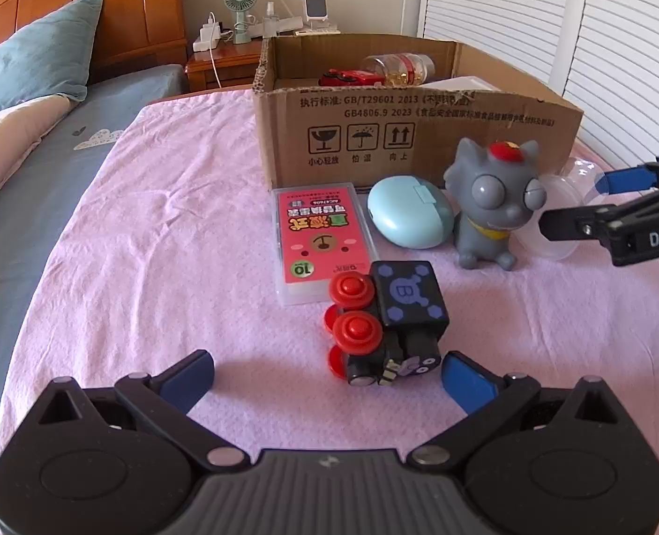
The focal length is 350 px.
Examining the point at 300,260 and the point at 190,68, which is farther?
the point at 190,68

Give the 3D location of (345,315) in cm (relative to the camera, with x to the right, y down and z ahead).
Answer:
(0.6, 1.8, 13.5)

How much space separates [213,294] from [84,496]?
0.144 meters

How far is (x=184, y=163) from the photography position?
27.1 centimetres

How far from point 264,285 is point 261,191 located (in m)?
0.085

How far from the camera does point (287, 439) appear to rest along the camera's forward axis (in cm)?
12.8

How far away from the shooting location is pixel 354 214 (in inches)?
8.18

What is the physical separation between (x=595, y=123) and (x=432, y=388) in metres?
0.641

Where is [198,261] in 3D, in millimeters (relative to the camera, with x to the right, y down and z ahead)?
(-77, -4, 195)

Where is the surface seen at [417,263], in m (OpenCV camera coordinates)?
(0.040, -0.002, 0.157)

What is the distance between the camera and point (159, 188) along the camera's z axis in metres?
0.246

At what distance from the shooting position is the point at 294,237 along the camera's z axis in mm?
194

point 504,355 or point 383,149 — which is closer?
point 504,355

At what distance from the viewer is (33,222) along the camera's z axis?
1.157 feet

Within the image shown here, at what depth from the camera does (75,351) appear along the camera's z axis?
149 millimetres

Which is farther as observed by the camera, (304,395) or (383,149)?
(383,149)

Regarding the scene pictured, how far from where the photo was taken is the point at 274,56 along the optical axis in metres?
0.360

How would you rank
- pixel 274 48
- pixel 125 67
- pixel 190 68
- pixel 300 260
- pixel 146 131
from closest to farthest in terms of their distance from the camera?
pixel 300 260 → pixel 146 131 → pixel 274 48 → pixel 190 68 → pixel 125 67

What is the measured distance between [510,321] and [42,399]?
202 millimetres

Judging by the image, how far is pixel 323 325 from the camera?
167 mm

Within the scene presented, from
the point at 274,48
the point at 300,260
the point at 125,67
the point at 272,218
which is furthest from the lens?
the point at 125,67

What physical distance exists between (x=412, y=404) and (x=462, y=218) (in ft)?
0.363
